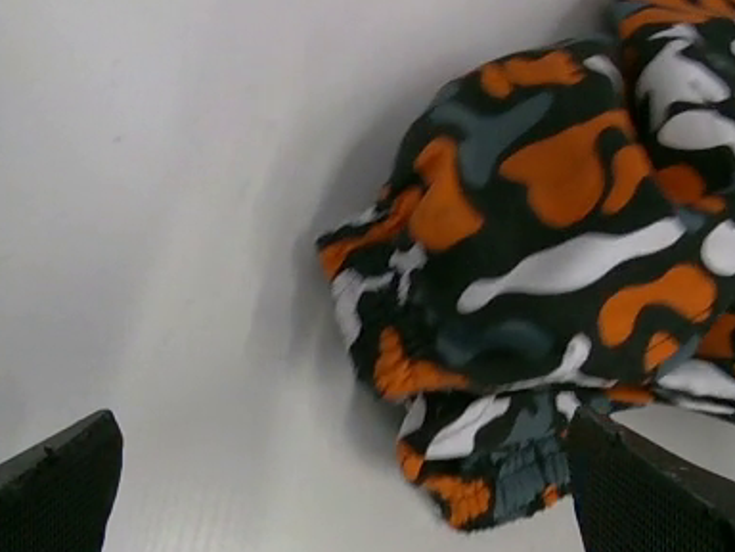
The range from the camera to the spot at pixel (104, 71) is 23.9 cm.
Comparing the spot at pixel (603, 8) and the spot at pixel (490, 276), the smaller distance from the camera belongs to the spot at pixel (490, 276).
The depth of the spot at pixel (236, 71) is 26.7 cm.
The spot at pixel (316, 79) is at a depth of 28.6 cm.
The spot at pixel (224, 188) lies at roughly 25.5 cm from the camera.
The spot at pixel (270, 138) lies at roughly 26.9 cm from the camera.
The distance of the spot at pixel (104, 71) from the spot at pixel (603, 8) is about 27.1 cm.
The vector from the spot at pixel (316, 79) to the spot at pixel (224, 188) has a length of 6.1 cm.
